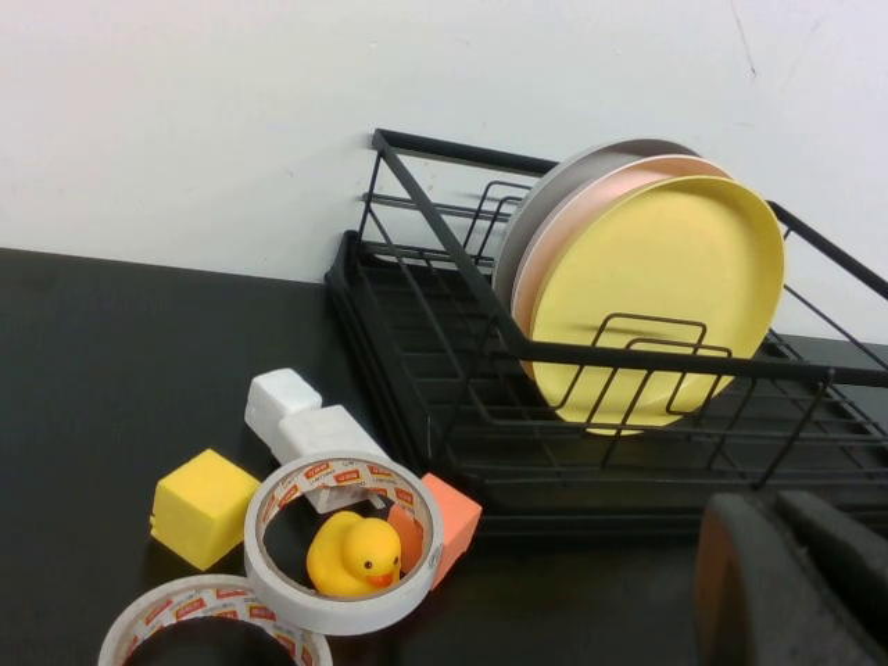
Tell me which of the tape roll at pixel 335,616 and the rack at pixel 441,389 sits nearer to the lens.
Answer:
tape roll
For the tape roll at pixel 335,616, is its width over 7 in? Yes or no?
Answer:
No
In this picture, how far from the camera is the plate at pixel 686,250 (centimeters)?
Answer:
59.5
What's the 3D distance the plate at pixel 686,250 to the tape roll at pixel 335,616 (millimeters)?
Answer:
369
